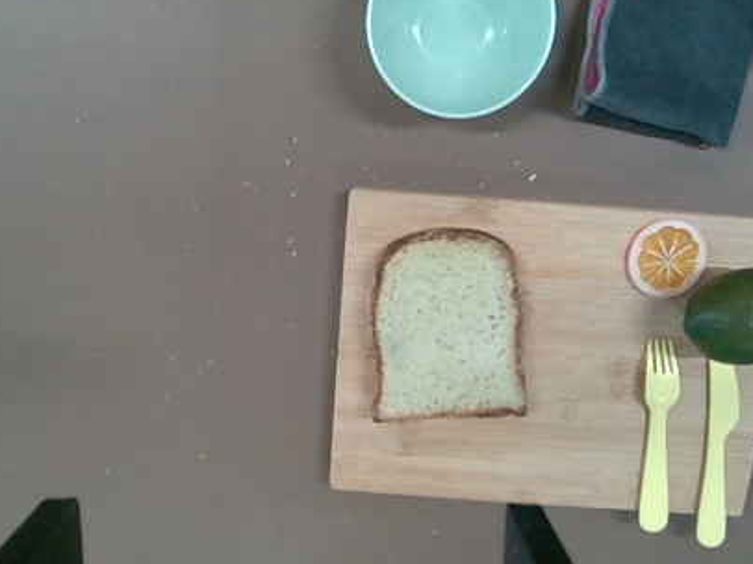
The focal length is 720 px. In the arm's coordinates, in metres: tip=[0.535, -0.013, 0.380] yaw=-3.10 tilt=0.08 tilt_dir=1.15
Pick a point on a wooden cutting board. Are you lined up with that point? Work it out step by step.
Wooden cutting board: at (575, 451)
Going straight down, the gripper lands at: (345, 246)
Error right in the image ≈ 0.176 m
Error up in the image ≈ -0.161 m
Image right, in the arm's axes = (cos(yaw), sin(yaw)) = (cos(-3.10), sin(-3.10)) = (-0.999, -0.042)
Image up, in the arm's axes = (-sin(yaw), cos(yaw)) = (0.042, -0.999)
Move = error right · image right + error up · image up = 0.176 · (-0.999, -0.042) + (-0.161) · (0.042, -0.999) = (-0.183, 0.153) m
Goal = tip + move = (0.535, -0.013) + (-0.183, 0.153) = (0.352, 0.140) m
Length of the move = √((-0.183)² + 0.153²) = 0.239 m
Lined up (within 0.02 m)? 0.239 ≥ 0.02, so no
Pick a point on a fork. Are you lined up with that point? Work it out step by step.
Fork: at (663, 375)
Going straight down, the gripper lands at: (345, 246)
Error right in the image ≈ 0.233 m
Error up in the image ≈ -0.095 m
Image right, in the arm's axes = (cos(yaw), sin(yaw)) = (cos(-3.10), sin(-3.10)) = (-0.999, -0.042)
Image up, in the arm's axes = (-sin(yaw), cos(yaw)) = (0.042, -0.999)
Move = error right · image right + error up · image up = 0.233 · (-0.999, -0.042) + (-0.095) · (0.042, -0.999) = (-0.237, 0.085) m
Goal = tip + move = (0.535, -0.013) + (-0.237, 0.085) = (0.298, 0.072) m
Length of the move = √((-0.237)² + 0.085²) = 0.252 m
Lined up (within 0.02 m)? 0.252 ≥ 0.02, so no
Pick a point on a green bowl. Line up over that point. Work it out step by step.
Green bowl: at (460, 0)
Going straight down, the gripper lands at: (345, 246)
Error right in the image ≈ 0.079 m
Error up in the image ≈ 0.170 m
Image right, in the arm's axes = (cos(yaw), sin(yaw)) = (cos(-3.10), sin(-3.10)) = (-0.999, -0.042)
Image up, in the arm's axes = (-sin(yaw), cos(yaw)) = (0.042, -0.999)
Move = error right · image right + error up · image up = 0.079 · (-0.999, -0.042) + 0.170 · (0.042, -0.999) = (-0.072, -0.173) m
Goal = tip + move = (0.535, -0.013) + (-0.072, -0.173) = (0.463, -0.186) m
Length of the move = √((-0.072)² + (-0.173)²) = 0.187 m
Already lined up (within 0.02 m)? 0.187 ≥ 0.02, so no
